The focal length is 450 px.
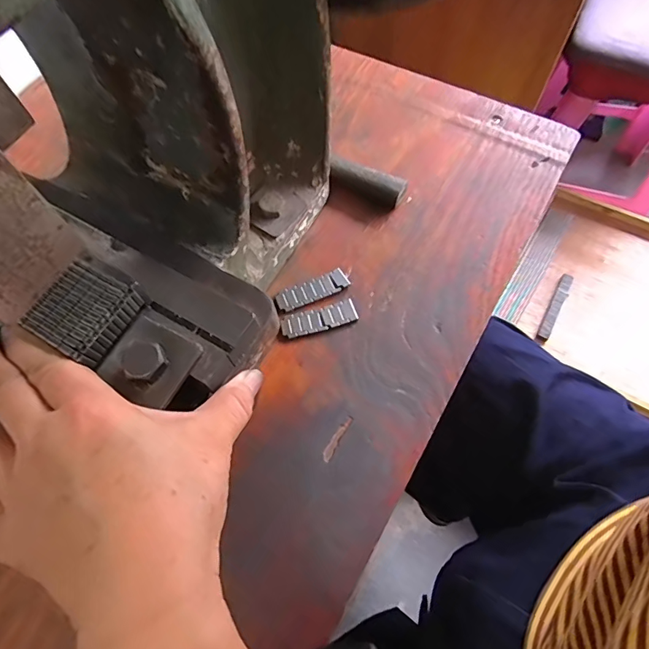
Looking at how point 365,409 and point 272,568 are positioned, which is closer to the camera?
point 272,568

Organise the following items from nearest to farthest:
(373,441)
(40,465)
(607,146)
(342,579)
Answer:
(40,465) < (342,579) < (373,441) < (607,146)

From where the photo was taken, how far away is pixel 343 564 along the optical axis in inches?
10.08

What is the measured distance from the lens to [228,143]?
21.7cm

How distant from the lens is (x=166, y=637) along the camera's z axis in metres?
0.14

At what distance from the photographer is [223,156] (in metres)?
0.23

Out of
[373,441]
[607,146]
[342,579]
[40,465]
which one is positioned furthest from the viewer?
[607,146]

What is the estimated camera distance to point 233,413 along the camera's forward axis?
0.676ft

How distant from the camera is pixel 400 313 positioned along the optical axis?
32.2 centimetres

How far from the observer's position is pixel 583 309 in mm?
875

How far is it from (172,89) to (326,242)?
0.17 metres

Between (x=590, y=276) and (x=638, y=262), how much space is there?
0.349 feet

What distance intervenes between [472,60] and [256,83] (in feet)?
2.47

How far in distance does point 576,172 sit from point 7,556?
1.67 m

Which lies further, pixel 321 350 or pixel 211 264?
pixel 321 350

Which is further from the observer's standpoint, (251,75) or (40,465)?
(251,75)

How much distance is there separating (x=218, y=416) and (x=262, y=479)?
0.10 m

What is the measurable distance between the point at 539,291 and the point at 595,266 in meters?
0.13

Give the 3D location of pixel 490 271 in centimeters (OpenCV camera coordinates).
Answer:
(12.5, -4.0, 33.6)

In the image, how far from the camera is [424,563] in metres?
0.89

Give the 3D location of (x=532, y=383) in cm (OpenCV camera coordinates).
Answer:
(20.4, 5.7, 44.0)

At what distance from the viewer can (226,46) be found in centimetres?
29.1

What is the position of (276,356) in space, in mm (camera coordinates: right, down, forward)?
(-33, 22, 313)
